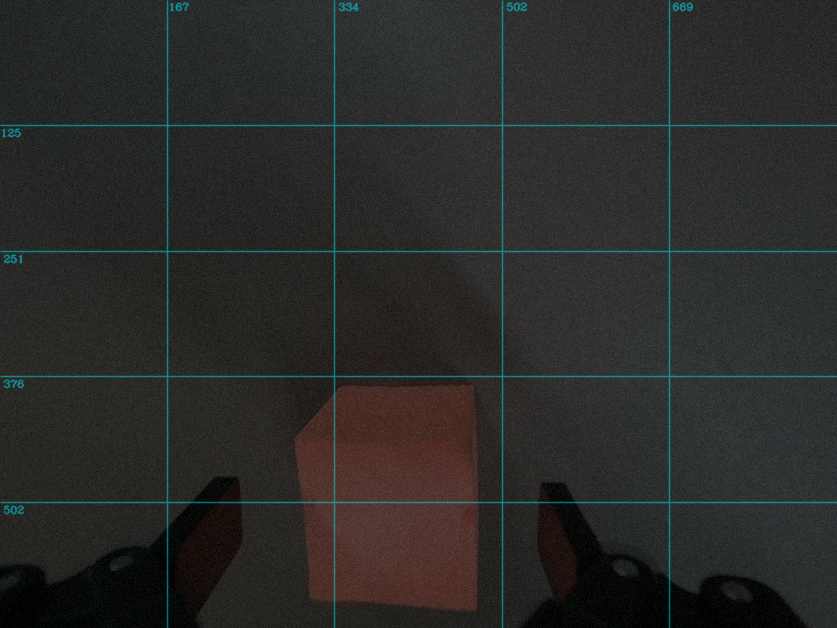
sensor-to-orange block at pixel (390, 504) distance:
16 cm.
